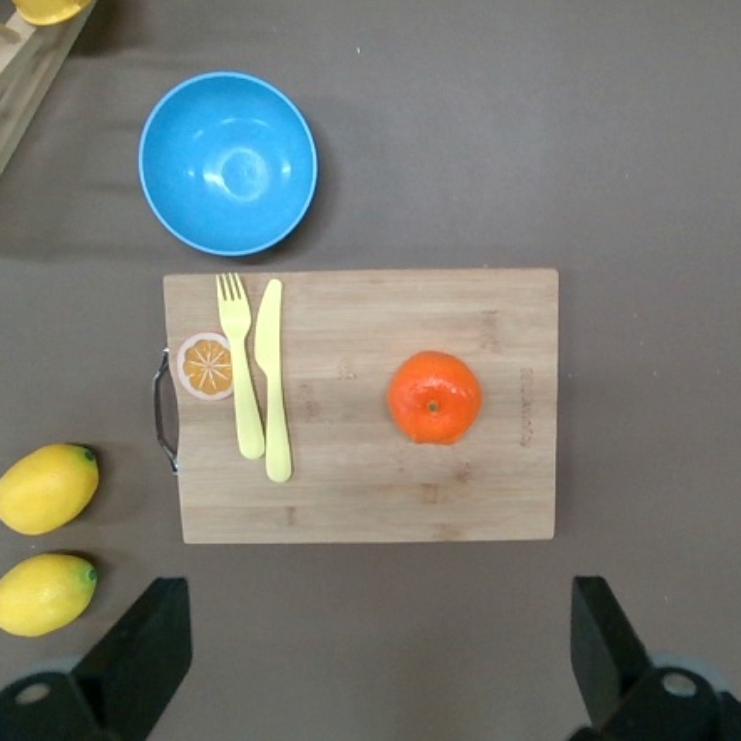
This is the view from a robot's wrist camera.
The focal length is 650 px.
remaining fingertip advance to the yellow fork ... 37.7 cm
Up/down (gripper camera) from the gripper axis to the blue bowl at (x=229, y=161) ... up
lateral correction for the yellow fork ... left
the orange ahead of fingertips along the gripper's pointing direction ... 32.8 cm
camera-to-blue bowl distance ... 52.2 cm
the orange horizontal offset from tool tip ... right 1.8 cm
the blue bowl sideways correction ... left 14.7 cm
